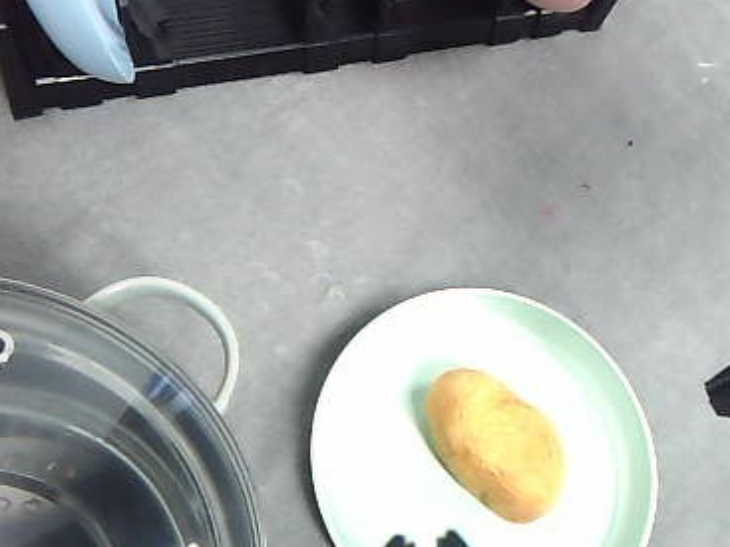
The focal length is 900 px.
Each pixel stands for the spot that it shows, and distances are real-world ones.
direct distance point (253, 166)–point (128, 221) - 8.4 centimetres.
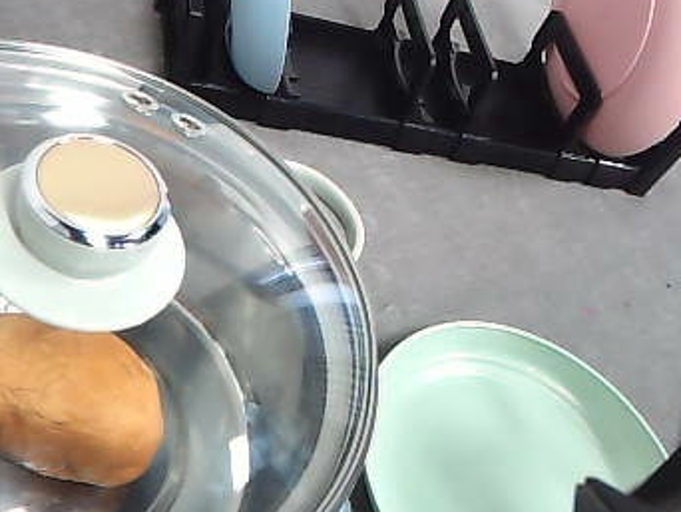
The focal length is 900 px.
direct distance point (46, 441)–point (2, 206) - 9.9 centimetres.
